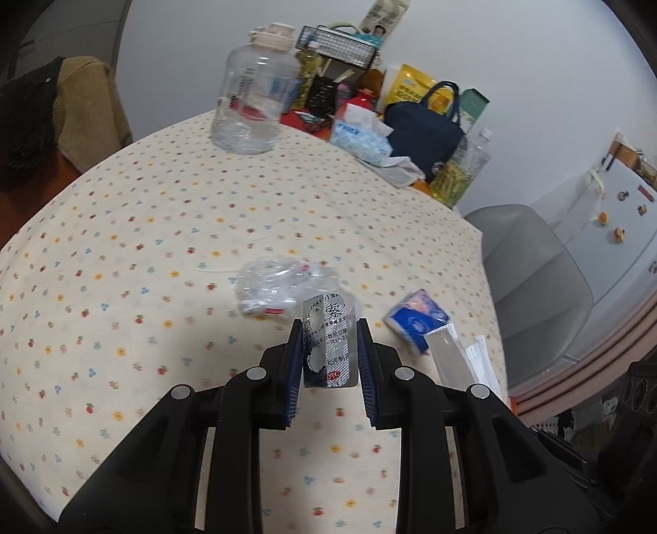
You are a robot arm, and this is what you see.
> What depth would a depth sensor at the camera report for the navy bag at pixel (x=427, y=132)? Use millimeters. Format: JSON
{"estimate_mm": 553}
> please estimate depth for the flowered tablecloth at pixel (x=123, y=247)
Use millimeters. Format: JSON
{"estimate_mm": 190}
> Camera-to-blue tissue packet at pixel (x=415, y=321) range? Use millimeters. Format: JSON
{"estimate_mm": 249}
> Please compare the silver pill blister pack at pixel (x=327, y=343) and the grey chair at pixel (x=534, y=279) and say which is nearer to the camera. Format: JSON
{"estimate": "silver pill blister pack"}
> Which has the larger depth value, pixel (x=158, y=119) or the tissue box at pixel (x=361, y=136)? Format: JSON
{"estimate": "pixel (x=158, y=119)"}
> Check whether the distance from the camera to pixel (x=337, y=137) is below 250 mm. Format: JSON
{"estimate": false}
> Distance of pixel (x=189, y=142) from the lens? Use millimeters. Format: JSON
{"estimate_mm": 345}
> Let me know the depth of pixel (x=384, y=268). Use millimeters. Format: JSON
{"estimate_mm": 315}
